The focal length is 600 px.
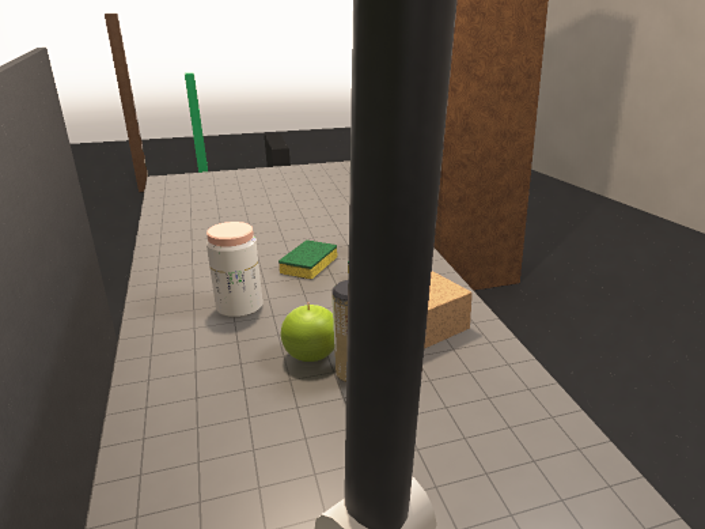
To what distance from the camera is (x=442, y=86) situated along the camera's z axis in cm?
27.5

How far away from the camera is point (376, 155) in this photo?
0.936ft

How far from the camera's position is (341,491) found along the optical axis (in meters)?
0.636

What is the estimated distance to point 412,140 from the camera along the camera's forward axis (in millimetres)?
279

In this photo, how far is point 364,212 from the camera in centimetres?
30.3

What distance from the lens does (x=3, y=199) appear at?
1056 millimetres

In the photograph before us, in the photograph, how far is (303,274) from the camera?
1087 mm

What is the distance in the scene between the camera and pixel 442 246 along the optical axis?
243.2 cm

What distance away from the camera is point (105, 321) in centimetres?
173.0
